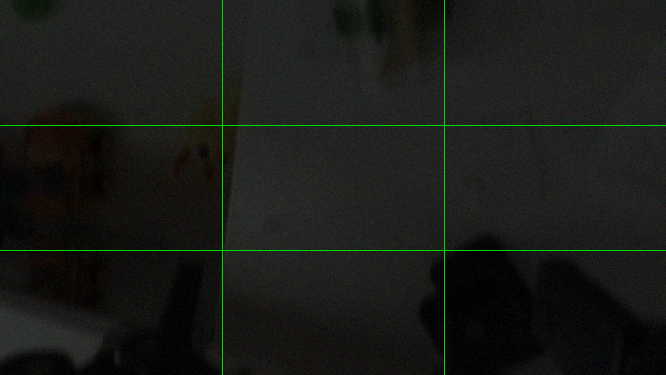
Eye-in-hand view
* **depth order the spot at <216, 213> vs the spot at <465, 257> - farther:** the spot at <216, 213>
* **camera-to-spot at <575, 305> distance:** 14.7 cm
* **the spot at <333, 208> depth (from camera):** 40.3 cm
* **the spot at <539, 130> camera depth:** 36.6 cm
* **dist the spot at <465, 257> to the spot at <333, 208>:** 8.7 cm
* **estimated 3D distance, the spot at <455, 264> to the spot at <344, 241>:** 7.2 cm
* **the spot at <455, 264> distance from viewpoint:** 38.0 cm
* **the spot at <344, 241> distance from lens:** 40.6 cm
